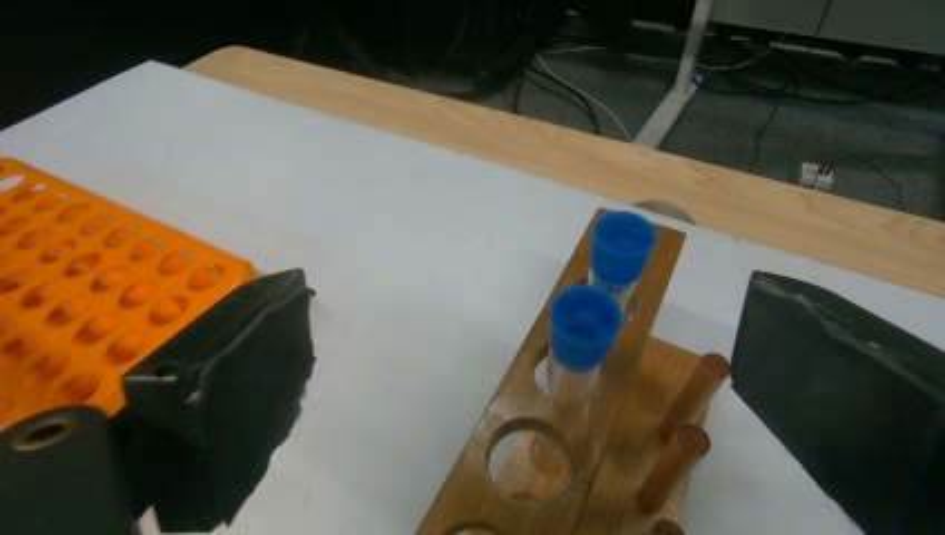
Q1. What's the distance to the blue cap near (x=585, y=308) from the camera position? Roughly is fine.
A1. about 11 centimetres

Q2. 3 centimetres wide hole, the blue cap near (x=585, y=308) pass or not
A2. yep

